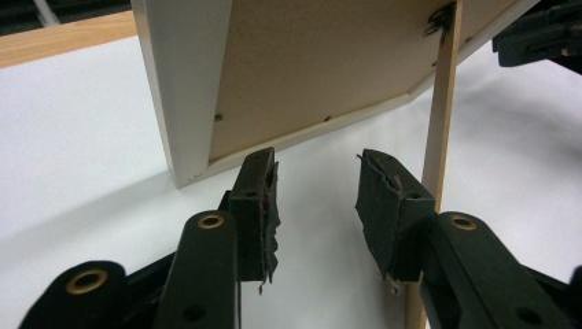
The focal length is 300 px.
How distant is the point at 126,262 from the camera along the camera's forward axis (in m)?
0.184

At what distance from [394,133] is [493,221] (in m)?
0.111

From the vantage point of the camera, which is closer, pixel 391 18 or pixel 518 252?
pixel 391 18

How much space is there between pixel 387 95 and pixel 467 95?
0.137 meters

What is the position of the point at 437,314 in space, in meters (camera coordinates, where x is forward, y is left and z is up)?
(0.066, -0.032, -0.033)

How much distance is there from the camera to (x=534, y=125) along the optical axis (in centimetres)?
32.5

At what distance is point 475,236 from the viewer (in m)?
0.065

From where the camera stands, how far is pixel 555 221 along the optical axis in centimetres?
24.6

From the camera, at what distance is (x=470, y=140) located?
0.970 ft

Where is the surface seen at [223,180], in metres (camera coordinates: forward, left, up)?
(0.230, 0.052, -0.012)

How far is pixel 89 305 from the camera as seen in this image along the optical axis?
0.166 ft

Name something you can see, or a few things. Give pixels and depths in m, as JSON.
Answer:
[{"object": "leg", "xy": [442, 103], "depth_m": 0.164}]

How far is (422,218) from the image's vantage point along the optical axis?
77mm

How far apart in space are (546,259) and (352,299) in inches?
6.25

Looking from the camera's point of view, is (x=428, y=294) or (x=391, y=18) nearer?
(x=428, y=294)

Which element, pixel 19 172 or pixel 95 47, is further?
pixel 95 47

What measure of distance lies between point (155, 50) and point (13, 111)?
243mm

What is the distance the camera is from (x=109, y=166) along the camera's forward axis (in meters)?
0.224
